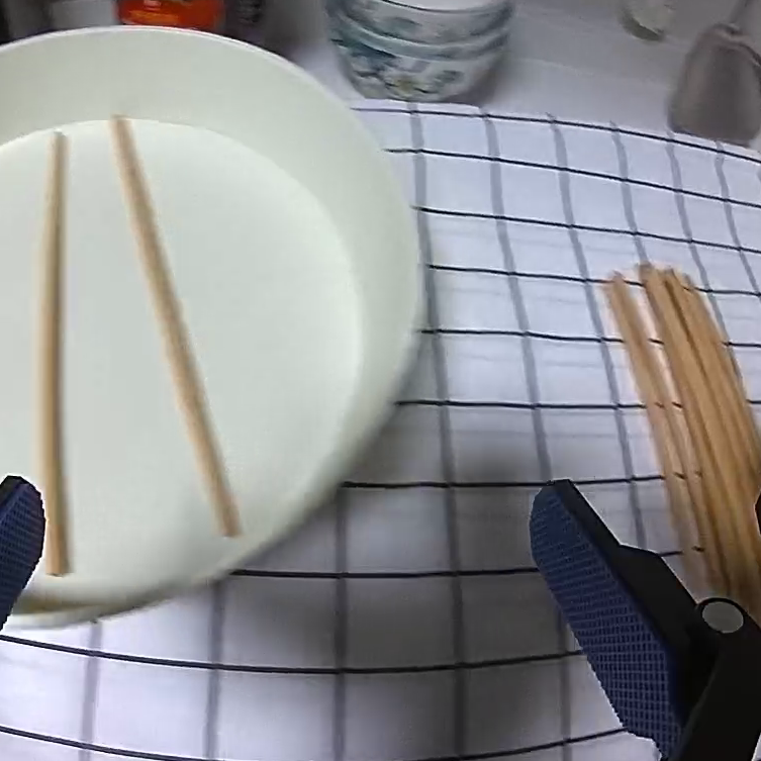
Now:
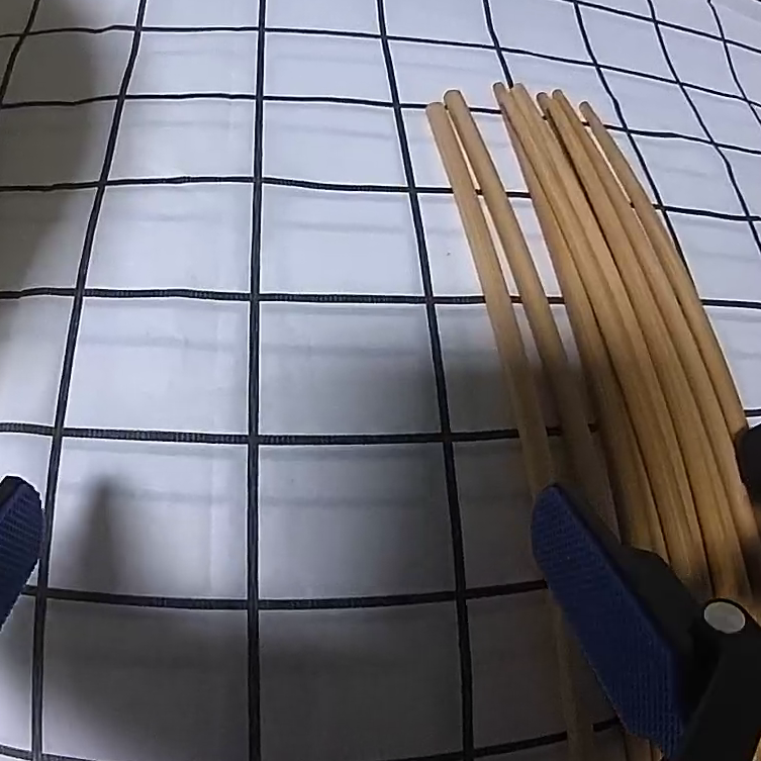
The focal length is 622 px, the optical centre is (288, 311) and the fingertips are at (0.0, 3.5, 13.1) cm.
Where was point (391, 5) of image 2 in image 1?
[575, 201]
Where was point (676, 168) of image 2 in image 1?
[737, 315]
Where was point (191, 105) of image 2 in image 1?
[472, 277]
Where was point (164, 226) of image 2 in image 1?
[482, 363]
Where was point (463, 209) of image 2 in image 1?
[629, 352]
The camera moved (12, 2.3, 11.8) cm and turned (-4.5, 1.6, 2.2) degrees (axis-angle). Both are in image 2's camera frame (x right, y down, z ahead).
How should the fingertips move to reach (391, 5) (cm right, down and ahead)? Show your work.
In image 1: (575, 201)
Lens distortion: too large to triangulate
Depth by eye ≈ 22.9 cm
Right of the camera ≈ 4.2 cm
Down from the camera ≈ -12.5 cm
Offset = (right, down, depth) - fingertips = (4.2, -12.5, 22.9) - (0.0, 3.5, 13.1) = (4.2, -16.0, 9.8) cm
Would closing now pinch that exact spot? no
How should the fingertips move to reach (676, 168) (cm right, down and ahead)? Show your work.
In image 1: (737, 315)
Lens distortion: too large to triangulate
Depth by eye ≈ 20.2 cm
Right of the camera ≈ 15.0 cm
Down from the camera ≈ -5.5 cm
Offset = (right, down, depth) - fingertips = (15.0, -5.5, 20.2) - (0.0, 3.5, 13.1) = (15.0, -9.0, 7.1) cm
Would closing now pinch that exact spot? no
